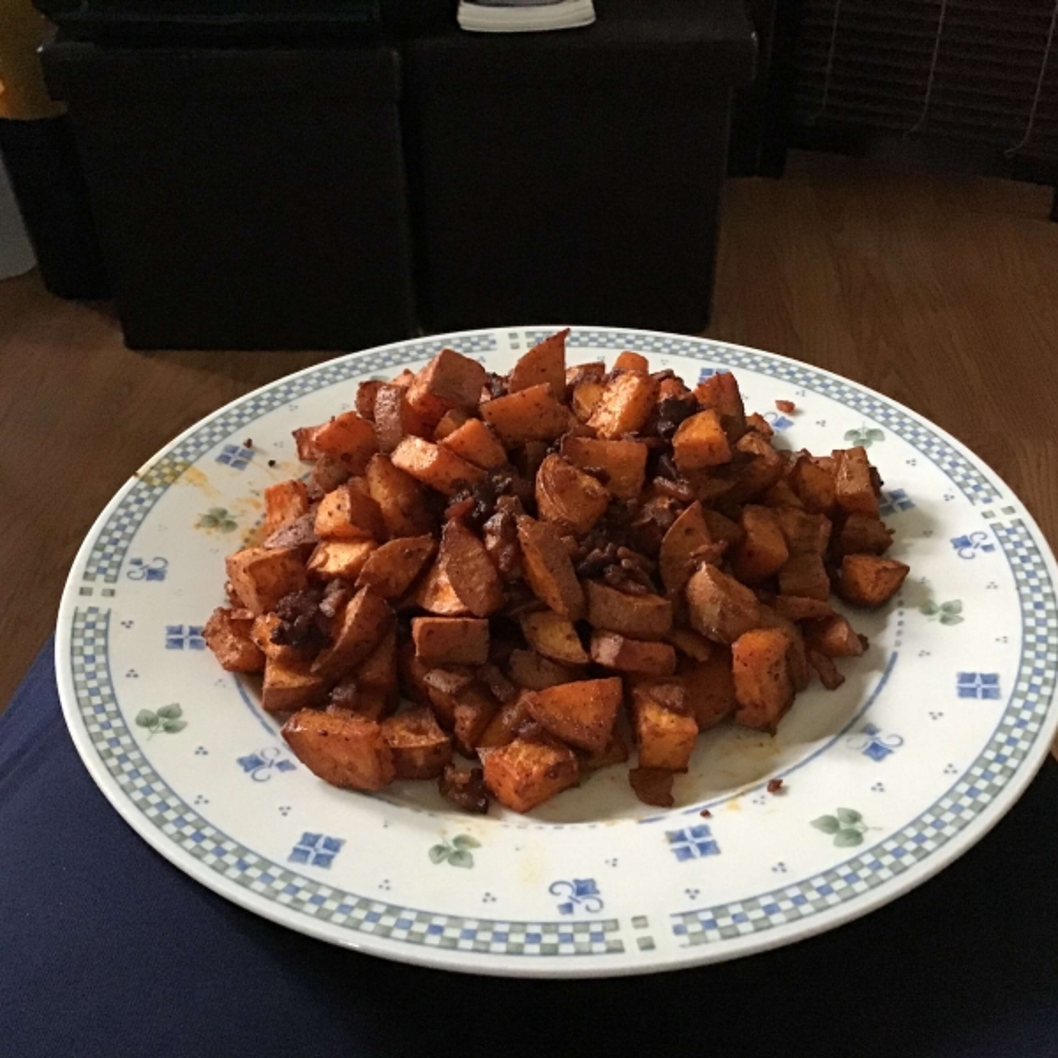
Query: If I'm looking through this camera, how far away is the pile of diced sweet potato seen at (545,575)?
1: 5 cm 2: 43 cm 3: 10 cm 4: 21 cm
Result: 2
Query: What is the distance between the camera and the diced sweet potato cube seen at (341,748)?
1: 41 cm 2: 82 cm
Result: 1
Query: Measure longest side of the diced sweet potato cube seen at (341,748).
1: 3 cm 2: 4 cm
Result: 1
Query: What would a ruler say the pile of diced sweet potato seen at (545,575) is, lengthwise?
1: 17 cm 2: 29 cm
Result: 1
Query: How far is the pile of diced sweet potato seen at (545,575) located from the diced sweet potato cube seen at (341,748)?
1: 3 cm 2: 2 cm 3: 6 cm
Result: 3
